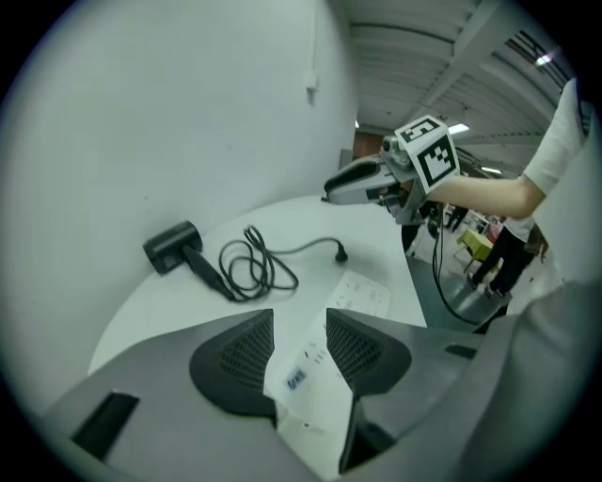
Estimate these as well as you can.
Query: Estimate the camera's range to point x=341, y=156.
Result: 133.6 cm from the camera.
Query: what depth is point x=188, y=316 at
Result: I'd estimate 17.2 cm.
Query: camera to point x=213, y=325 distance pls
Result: Close to 7.5 cm.
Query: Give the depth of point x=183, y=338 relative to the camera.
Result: Estimated at 5.3 cm.
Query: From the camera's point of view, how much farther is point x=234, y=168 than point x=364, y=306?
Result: 18.2 cm behind.
